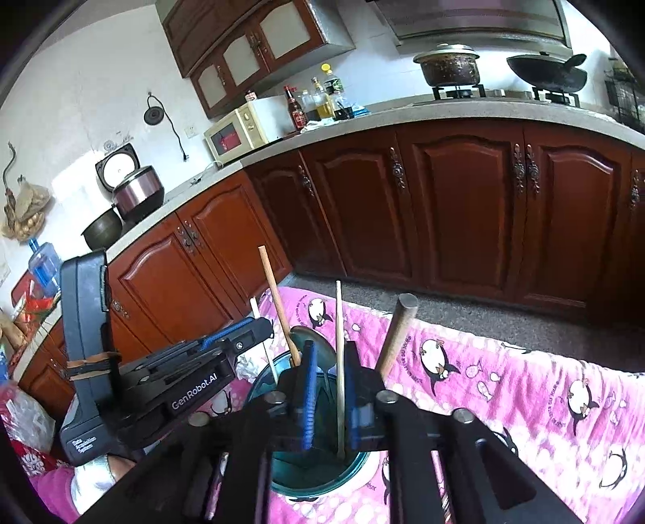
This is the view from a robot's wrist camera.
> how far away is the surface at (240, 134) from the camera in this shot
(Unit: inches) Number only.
46.3
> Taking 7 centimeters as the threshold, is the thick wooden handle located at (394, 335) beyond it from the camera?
Yes
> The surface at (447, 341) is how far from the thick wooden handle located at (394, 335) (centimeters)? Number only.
20.1
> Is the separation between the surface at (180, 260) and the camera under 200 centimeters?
Yes
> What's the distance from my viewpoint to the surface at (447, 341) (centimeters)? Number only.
25.6
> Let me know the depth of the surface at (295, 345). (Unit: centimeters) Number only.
19.0
